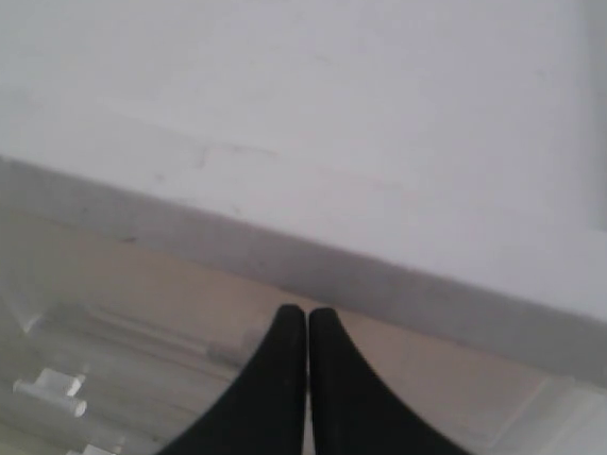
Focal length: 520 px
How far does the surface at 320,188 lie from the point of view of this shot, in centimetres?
Close to 9.3 centimetres.

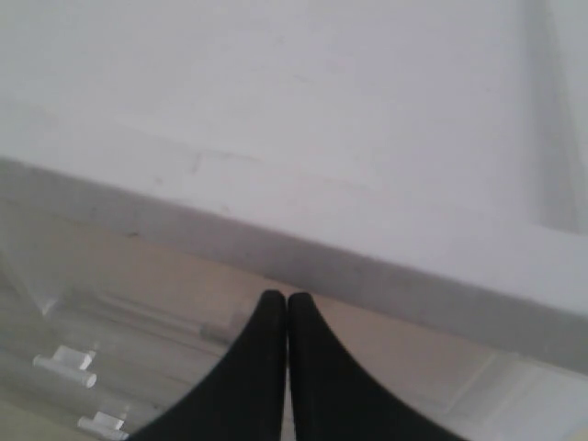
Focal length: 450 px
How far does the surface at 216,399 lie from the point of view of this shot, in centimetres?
Close to 6.9 centimetres.

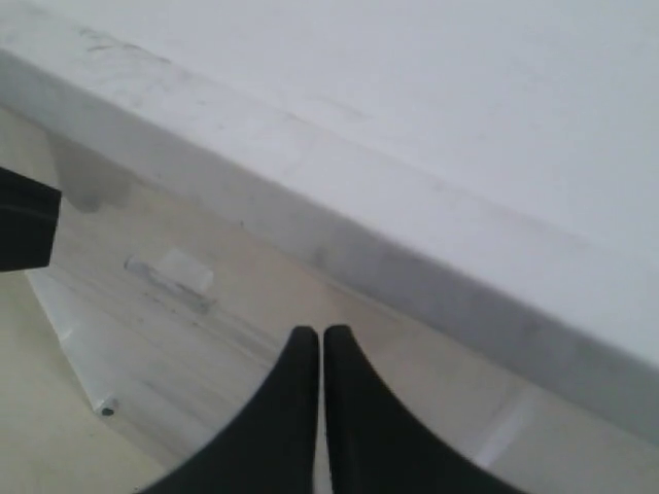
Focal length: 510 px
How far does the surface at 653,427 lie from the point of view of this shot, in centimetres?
Close to 7.9 centimetres.

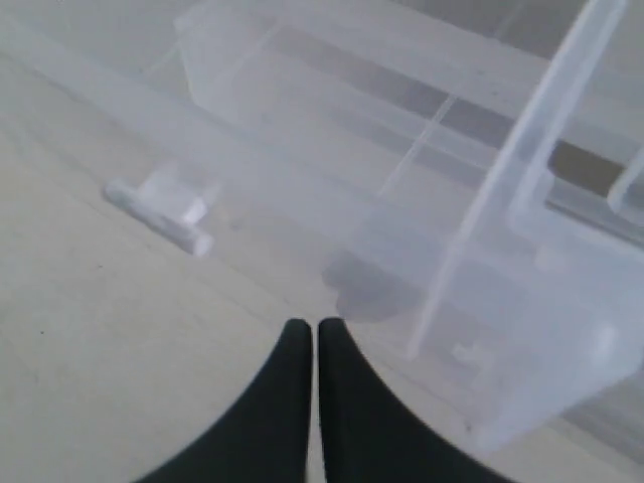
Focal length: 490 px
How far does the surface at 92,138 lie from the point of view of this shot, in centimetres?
Close to 37.0 centimetres.

